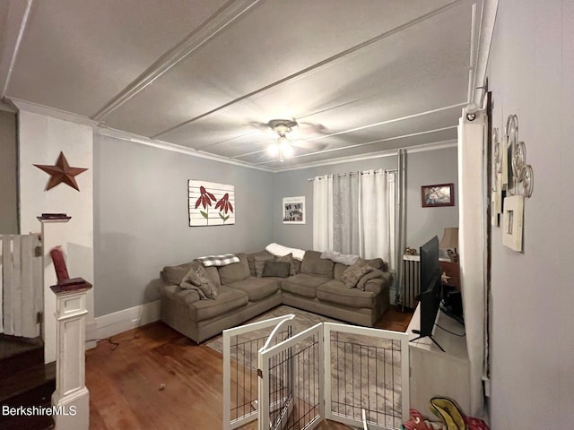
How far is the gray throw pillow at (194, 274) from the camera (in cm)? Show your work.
Endpoints: (181, 279), (206, 279)
Real size ≈ 32.3 cm
Size in the image = 206 − 181 = 25 px
Focal length ≈ 240 px
Distance from the camera = focal length × real size ÷ size in the image = 240 × 32.3 ÷ 25 = 310.1 cm
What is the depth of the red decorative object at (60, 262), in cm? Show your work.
Endpoints: (54, 246), (64, 281)
Real size ≈ 26.8 cm
Size in the image = √((64 − 54)² + (281 − 246)²) = 36 px
Distance from the camera = focal length × real size ÷ size in the image = 240 × 26.8 ÷ 36 = 178.7 cm
